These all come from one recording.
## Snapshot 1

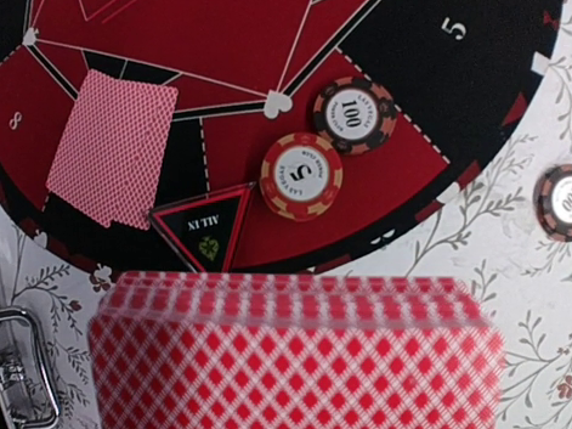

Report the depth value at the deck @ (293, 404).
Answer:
The deck @ (293, 404) has a depth from the camera of 5.3 cm.
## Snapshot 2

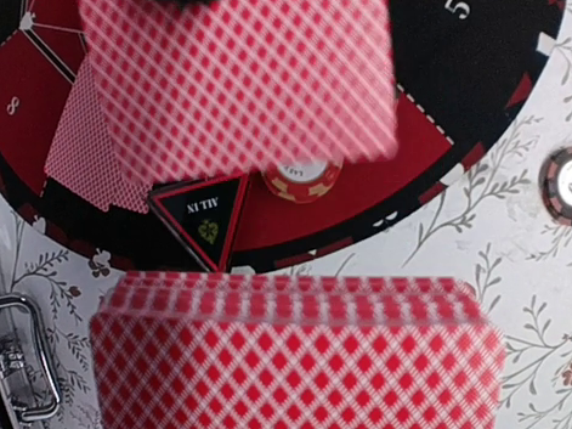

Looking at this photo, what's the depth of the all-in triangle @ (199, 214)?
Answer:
The estimated depth of the all-in triangle @ (199, 214) from the camera is 22.7 cm.
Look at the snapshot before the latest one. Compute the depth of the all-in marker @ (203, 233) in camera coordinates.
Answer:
From the lens, the all-in marker @ (203, 233) is about 23.1 cm away.
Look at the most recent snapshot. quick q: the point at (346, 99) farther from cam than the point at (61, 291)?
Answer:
no
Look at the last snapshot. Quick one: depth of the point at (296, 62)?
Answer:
The camera sees the point at (296, 62) at a depth of 6.6 cm.
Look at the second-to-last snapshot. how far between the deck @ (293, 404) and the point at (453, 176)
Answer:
The segment joining the deck @ (293, 404) and the point at (453, 176) has a length of 18.5 cm.
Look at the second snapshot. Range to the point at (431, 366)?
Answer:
The point at (431, 366) has a depth from the camera of 5.1 cm.
